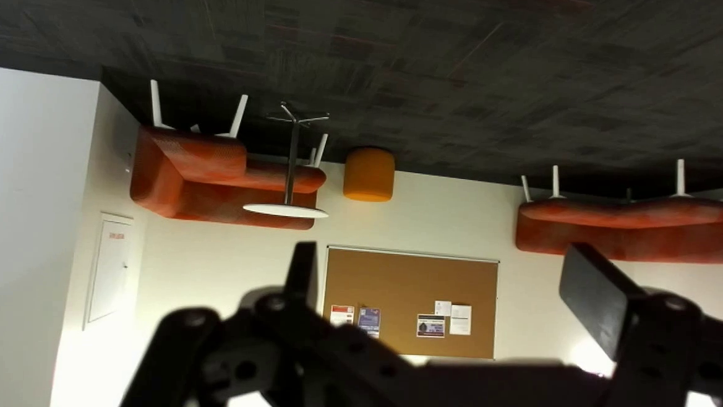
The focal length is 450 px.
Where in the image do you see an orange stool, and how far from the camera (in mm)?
(370,175), 4226 mm

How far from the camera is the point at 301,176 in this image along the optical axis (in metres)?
3.941

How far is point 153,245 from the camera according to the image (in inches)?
160.36

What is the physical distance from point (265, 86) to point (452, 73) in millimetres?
1155

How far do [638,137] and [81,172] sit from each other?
3706mm

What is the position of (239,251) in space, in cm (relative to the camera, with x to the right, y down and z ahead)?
(-114.1, 44.9, 422.4)

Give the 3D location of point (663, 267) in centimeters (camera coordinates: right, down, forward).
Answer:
(307.9, 65.5, 469.4)

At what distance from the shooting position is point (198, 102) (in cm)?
325.2

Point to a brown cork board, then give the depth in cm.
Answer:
(399,288), 454.1 cm

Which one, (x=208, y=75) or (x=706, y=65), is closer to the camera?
(x=706, y=65)

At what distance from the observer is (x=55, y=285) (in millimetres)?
2537

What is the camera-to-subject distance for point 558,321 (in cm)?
479.5

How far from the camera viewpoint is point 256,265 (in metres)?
4.239

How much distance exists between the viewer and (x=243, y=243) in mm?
4237

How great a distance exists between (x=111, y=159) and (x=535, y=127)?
294.6 centimetres

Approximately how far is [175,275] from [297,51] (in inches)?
103.94

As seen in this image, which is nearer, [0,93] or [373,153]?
[0,93]

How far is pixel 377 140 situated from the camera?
3883mm

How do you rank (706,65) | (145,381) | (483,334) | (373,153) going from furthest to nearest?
(483,334) > (373,153) > (706,65) > (145,381)
